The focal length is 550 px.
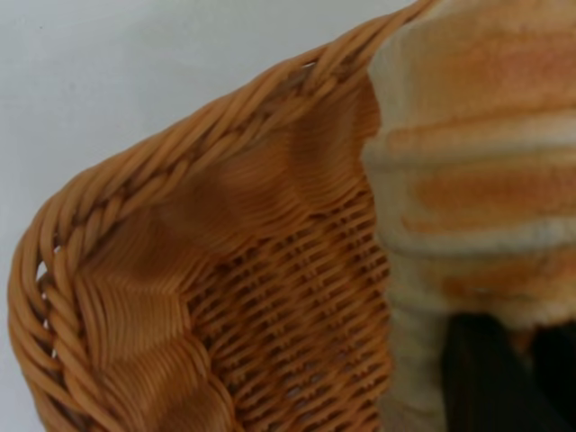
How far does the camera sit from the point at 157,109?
0.649ft

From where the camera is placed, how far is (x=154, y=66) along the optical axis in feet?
0.657

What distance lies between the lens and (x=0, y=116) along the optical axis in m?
0.183

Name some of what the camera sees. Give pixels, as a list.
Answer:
- bread (476, 180)

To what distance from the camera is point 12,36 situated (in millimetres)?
189

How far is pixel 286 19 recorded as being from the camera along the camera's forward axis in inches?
8.39

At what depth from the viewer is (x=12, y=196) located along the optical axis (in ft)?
0.591

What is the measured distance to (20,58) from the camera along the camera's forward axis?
0.619ft
